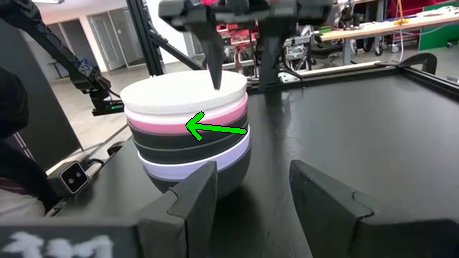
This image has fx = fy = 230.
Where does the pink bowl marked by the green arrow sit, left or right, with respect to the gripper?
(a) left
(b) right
a
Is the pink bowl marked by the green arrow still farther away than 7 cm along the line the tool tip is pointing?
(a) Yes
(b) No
a
